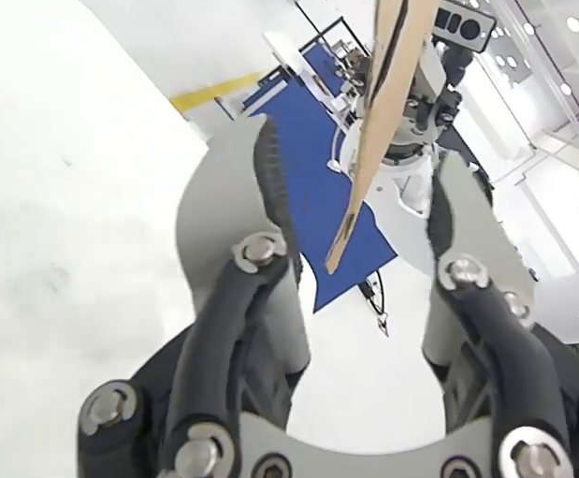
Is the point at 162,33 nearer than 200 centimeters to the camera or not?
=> No.
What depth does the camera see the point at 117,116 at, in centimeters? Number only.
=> 57.9
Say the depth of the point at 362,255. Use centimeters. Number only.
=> 139.4
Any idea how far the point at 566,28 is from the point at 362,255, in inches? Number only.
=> 236.8
